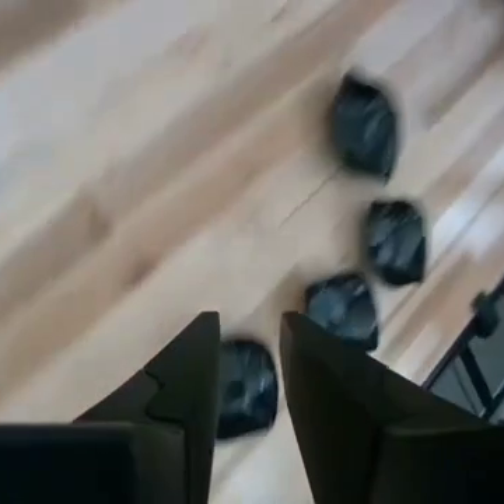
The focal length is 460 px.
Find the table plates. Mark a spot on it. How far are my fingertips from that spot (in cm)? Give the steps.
Where the fingertips would meet: pixel (253, 336), depth ~ 11.0 cm
Table plates: pixel (394, 238), depth ~ 44.2 cm
Ahead = object depth - fingertip depth = 44.2 - 11.0 = 33.2 cm
Right of the fingertips ~ 16.8 cm
Down from the fingertips ~ -3.7 cm
Total distance = sqrt(ahead**2 + right**2 + down**2) = sqrt(33.2**2 + 16.8**2 + (-3.7)**2) = 37.4 cm
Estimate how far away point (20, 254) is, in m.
0.31
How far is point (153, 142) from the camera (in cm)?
34.7
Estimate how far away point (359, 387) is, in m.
0.07
